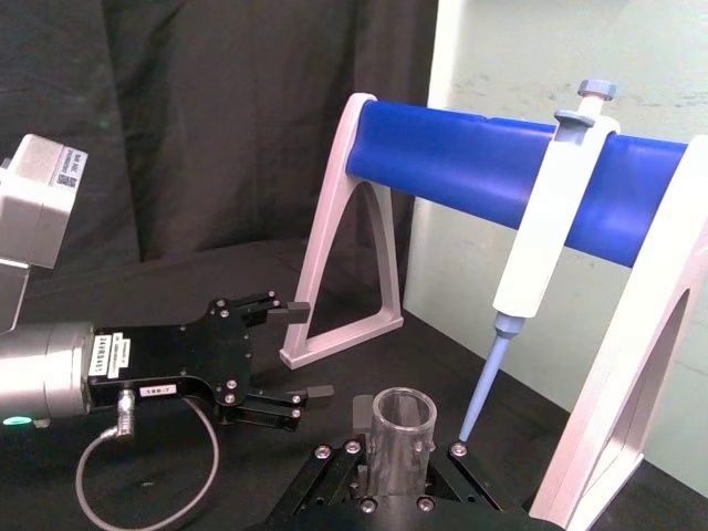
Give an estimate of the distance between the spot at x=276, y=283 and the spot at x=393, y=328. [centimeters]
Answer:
19.4 cm
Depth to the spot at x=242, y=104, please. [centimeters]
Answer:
66.4 cm
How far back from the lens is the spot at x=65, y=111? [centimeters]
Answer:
55.2 cm
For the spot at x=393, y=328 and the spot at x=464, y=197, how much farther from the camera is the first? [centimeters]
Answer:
23.9 cm
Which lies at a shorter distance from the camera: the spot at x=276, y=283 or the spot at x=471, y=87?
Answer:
The spot at x=276, y=283
